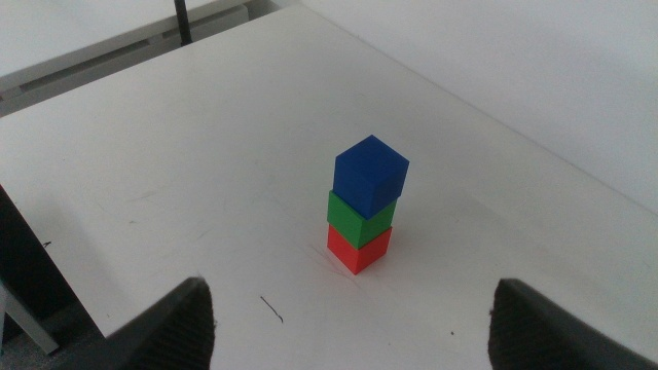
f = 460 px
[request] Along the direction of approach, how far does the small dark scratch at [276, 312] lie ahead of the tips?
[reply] About 31.1 cm.
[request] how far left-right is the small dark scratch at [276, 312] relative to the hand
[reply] Left: 6.4 cm.
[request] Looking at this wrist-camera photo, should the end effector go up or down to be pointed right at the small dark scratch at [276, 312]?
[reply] Down.
